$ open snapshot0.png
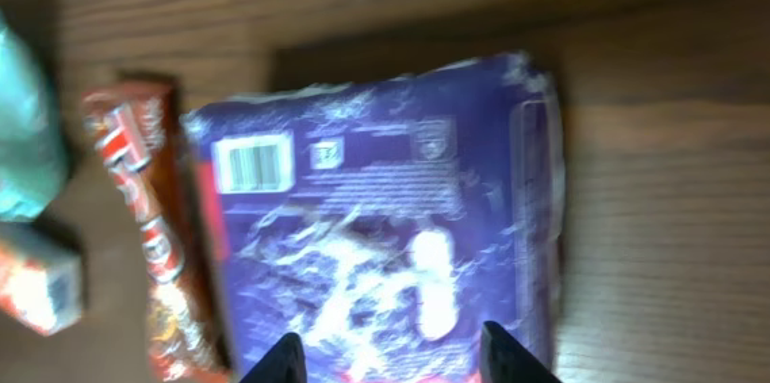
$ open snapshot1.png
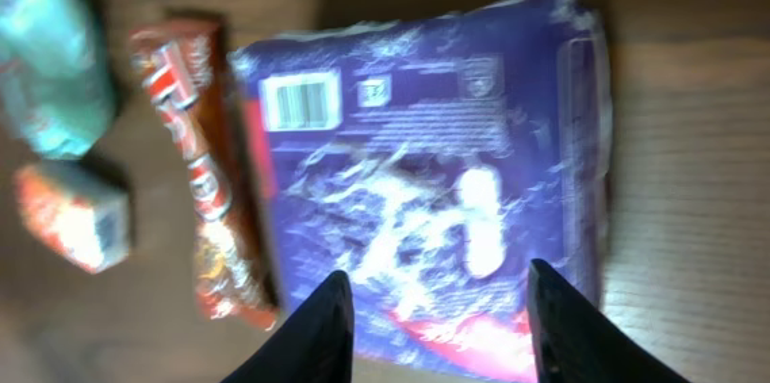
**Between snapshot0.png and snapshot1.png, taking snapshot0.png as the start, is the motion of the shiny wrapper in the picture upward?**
yes

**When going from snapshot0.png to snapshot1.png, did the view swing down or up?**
down

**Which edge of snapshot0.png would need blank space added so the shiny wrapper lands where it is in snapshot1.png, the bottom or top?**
bottom

